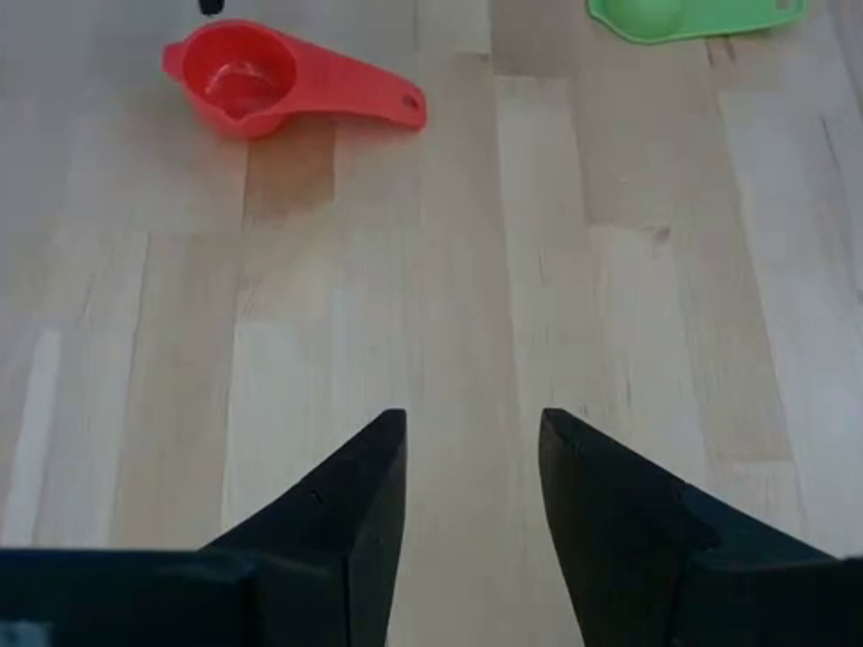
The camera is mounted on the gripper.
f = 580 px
**Which should a helper touch first if told to work through the objects from left to right in this photo, the green measuring cup seen at (646,26) or the red measuring cup seen at (258,78)?
A: the green measuring cup
B: the red measuring cup**
B

**If the green measuring cup seen at (646,26) and the red measuring cup seen at (258,78) traded places, would the red measuring cup seen at (258,78) end up to the left or right of the green measuring cup seen at (646,26)?
A: left
B: right**
B

